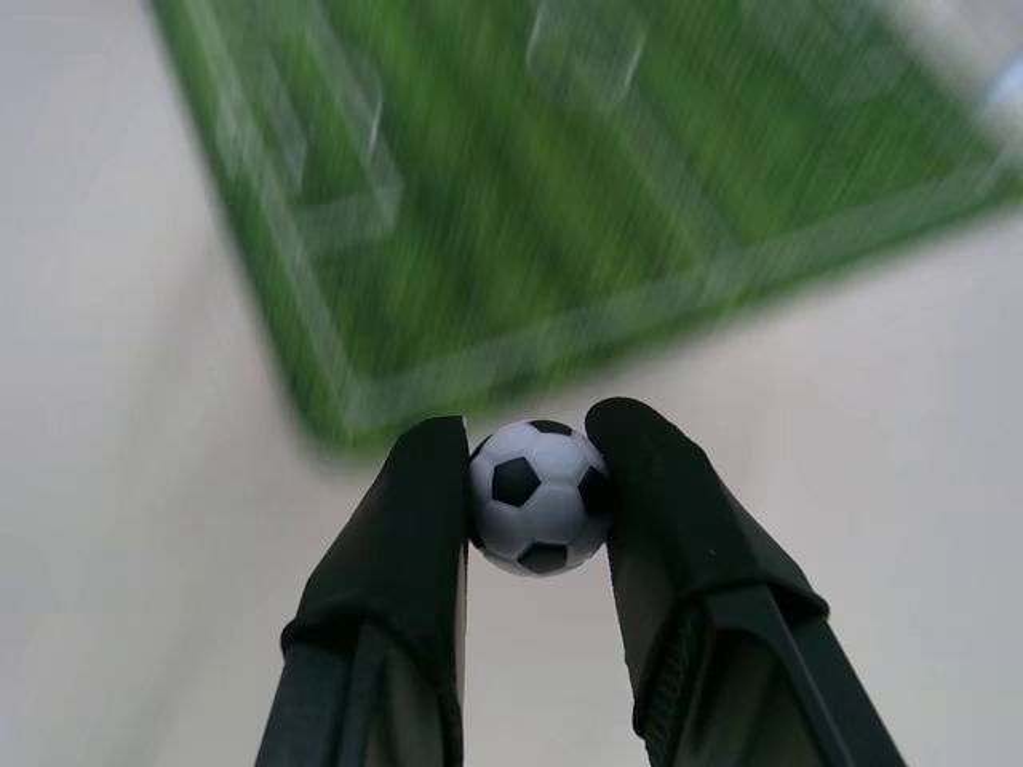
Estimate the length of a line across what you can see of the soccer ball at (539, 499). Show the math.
Physical span ≈ 2.1 cm
Opposite edges: (534, 422), (544, 576)
Span in the image = √((544 − 534)² + (576 − 422)²) = 154 px
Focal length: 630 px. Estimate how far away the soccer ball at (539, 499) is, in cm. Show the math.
Distance from the camera = focal length × physical span / span in the image = 630 × 2.1 / 154 = 8.6 cm
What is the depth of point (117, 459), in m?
0.138
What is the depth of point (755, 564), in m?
0.063
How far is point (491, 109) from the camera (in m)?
0.181
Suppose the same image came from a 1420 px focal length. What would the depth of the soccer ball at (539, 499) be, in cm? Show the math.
Distance from the camera = focal length × physical span / span in the image = 1420 × 2.1 / 154 = 19.4 cm
